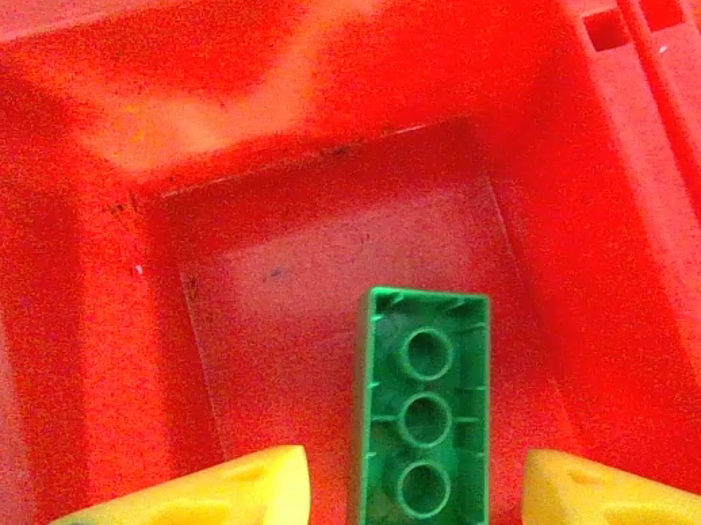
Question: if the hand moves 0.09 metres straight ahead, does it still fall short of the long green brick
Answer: Nope

